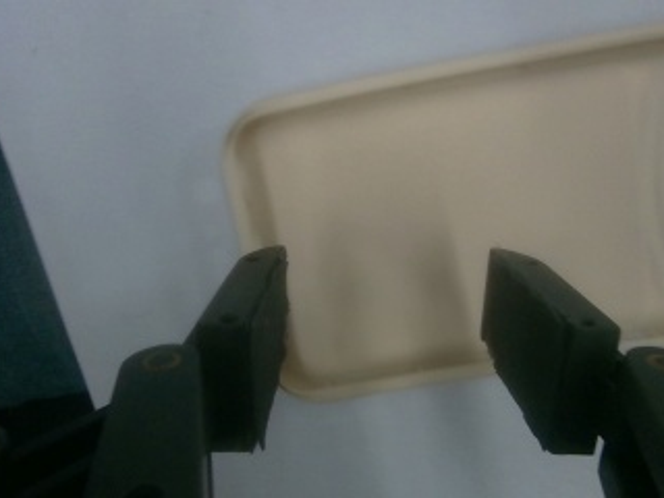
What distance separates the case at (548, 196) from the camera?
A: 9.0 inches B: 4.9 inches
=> B
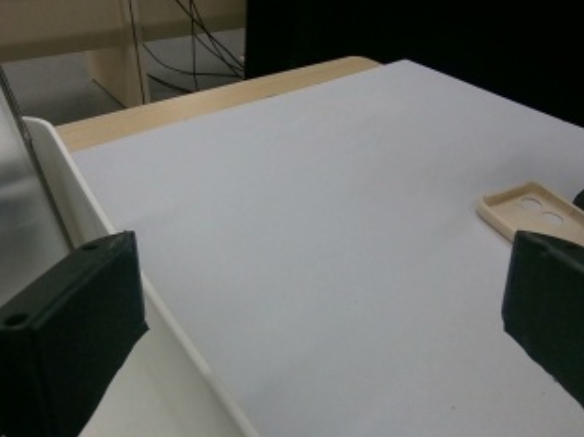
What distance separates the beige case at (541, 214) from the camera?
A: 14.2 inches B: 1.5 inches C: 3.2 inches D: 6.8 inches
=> A
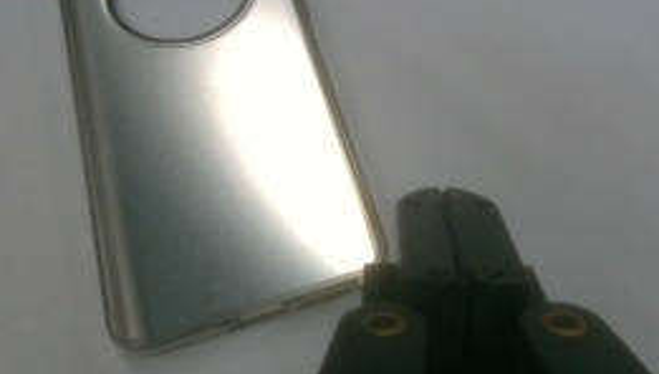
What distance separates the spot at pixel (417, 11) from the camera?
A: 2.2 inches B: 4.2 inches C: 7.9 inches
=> C
